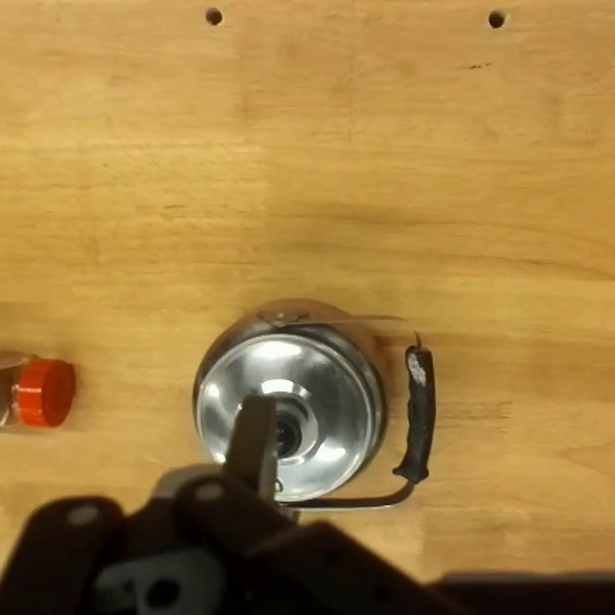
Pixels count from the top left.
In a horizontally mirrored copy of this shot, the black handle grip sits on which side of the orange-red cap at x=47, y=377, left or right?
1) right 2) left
2
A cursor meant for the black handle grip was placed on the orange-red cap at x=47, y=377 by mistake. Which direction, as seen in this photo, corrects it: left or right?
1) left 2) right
2
